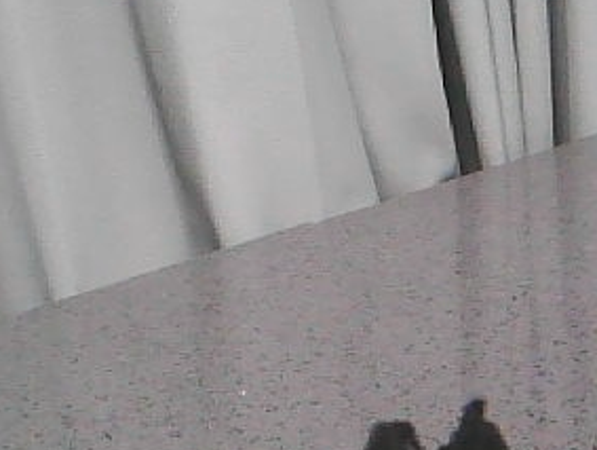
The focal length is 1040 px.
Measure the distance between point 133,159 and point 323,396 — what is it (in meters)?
0.238

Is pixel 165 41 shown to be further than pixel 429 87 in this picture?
No

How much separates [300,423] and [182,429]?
5.4 centimetres

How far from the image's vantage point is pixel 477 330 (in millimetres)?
545

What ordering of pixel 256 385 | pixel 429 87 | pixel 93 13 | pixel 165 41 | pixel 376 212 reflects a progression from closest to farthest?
pixel 256 385 < pixel 93 13 < pixel 165 41 < pixel 376 212 < pixel 429 87

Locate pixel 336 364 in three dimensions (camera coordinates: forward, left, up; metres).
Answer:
(0.531, -0.019, -0.071)

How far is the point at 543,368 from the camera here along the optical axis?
49.7cm

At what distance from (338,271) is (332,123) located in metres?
0.132

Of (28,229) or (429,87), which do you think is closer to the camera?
(28,229)

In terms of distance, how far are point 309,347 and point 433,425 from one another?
0.357 feet

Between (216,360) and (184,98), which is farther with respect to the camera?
(184,98)

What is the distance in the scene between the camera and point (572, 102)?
0.878m

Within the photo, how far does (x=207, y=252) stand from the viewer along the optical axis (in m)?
0.735

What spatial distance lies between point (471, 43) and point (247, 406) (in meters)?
0.413

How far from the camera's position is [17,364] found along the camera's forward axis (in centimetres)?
58.2

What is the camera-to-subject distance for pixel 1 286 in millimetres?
668

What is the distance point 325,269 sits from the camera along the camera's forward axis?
2.143ft

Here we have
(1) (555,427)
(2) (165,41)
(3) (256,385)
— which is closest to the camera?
(1) (555,427)

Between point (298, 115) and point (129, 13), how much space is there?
0.416ft

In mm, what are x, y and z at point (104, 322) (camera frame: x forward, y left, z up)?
(620, 110, -55)

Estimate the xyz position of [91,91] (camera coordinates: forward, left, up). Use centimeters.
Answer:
(64.7, 12.3, 8.0)

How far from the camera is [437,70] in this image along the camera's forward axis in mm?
822

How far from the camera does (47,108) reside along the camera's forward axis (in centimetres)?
63.2
